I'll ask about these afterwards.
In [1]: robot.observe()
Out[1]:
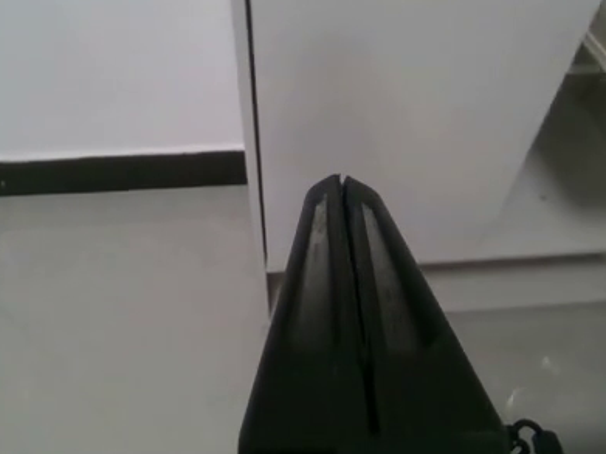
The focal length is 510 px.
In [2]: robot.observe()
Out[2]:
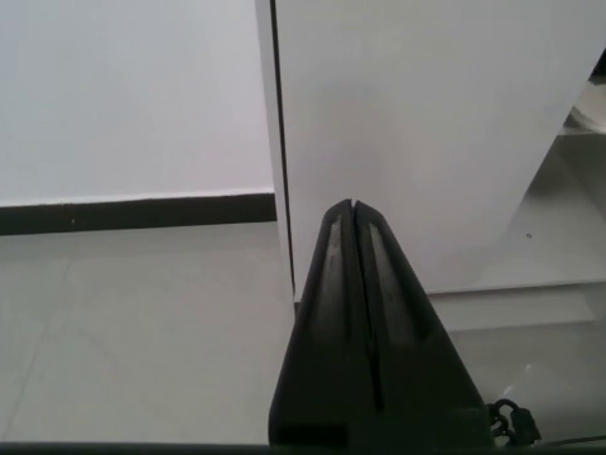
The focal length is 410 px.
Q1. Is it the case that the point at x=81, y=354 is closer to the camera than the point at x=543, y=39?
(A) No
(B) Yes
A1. (A) No

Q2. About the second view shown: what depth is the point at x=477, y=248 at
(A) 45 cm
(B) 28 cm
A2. (A) 45 cm

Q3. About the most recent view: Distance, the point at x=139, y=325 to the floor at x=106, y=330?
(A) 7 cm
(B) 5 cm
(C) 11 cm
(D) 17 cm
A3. (B) 5 cm

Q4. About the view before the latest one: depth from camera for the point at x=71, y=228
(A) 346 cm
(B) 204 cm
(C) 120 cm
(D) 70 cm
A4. (D) 70 cm

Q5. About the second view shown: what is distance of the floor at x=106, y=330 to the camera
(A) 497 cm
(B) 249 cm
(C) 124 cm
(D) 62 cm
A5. (D) 62 cm

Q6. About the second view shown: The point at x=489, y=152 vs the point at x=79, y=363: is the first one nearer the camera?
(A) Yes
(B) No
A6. (A) Yes

